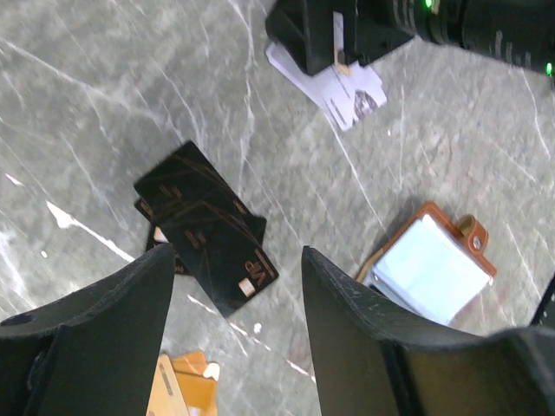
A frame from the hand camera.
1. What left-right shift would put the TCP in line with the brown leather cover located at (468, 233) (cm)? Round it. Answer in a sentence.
Taken left-right from the claw, the brown leather cover located at (468, 233) is located 18 cm right.
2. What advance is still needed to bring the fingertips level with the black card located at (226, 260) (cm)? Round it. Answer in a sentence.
The forward offset of the black card located at (226, 260) from the gripper's fingertips along the tool axis is 7 cm.
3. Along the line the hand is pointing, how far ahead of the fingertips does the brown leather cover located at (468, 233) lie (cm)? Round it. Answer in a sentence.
The brown leather cover located at (468, 233) lies ahead of the gripper tips, along the gripper axis, by 10 cm.
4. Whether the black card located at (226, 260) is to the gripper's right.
No.
